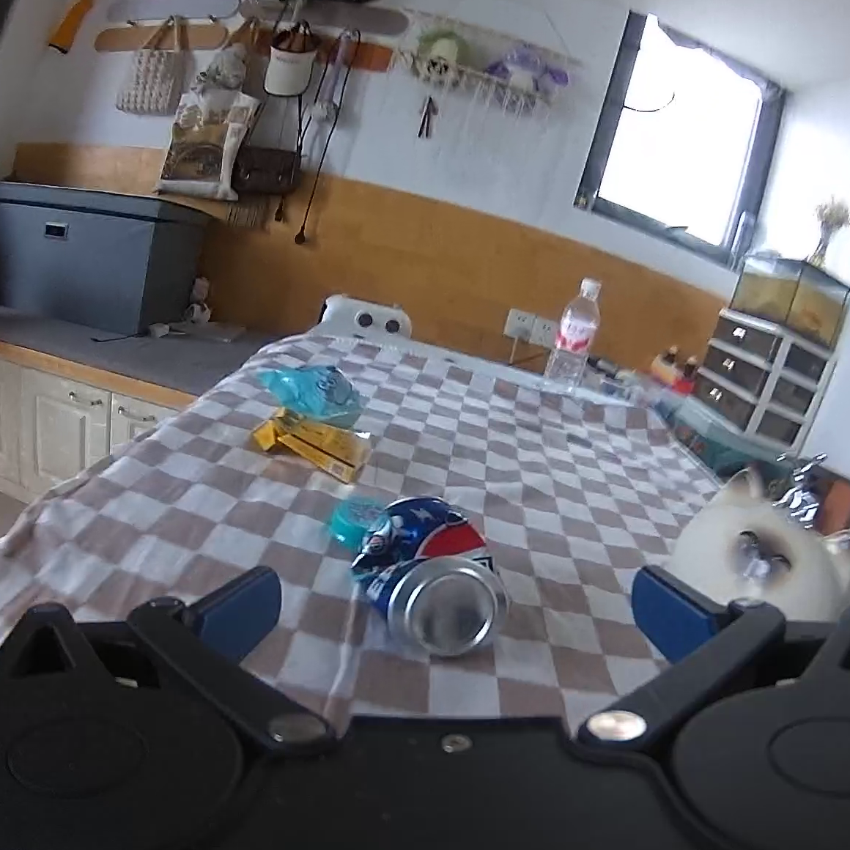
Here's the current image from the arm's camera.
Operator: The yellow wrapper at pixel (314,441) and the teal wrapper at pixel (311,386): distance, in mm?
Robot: 67 mm.
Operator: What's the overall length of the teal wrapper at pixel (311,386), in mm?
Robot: 105 mm.
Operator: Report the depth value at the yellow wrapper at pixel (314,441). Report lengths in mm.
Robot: 443 mm.
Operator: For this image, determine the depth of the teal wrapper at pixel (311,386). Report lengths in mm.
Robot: 485 mm.
